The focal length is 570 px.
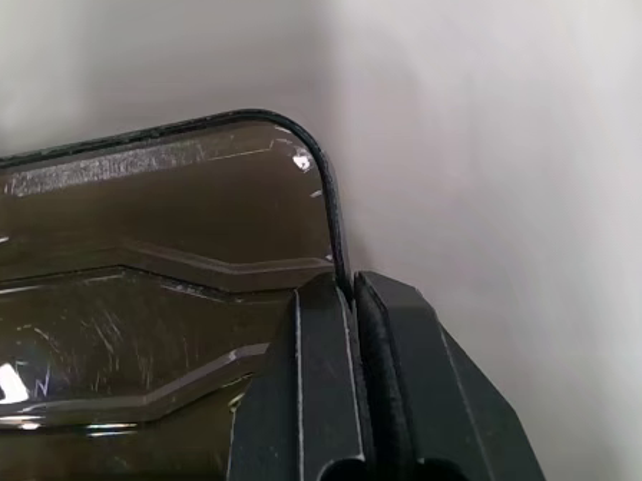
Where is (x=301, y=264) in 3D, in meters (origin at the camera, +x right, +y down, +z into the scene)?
(-0.004, 0.004, 0.100)

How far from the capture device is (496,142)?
11.3 cm

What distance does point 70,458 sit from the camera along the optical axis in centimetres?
10.6

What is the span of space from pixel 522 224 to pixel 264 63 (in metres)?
0.061

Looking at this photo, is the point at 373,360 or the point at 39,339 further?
the point at 39,339

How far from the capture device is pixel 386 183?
0.115 metres

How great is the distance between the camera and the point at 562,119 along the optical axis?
11.2cm

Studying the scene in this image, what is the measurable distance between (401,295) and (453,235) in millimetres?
36

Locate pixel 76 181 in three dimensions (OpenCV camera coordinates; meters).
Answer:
(-0.047, -0.012, 0.105)

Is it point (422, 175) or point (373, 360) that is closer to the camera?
point (373, 360)

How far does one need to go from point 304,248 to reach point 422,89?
1.63 inches

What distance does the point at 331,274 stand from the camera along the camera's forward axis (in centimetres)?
9.2

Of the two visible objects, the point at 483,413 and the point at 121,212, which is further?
the point at 121,212

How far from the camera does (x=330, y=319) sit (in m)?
0.077

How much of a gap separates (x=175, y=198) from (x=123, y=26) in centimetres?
4.8

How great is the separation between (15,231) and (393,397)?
0.082 m

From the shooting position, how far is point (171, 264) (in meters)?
0.102

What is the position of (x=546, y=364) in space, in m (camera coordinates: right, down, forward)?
(0.043, 0.024, 0.112)

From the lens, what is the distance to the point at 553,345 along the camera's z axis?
0.112 meters

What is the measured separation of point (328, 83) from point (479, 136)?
0.032 meters

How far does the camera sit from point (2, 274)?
108mm
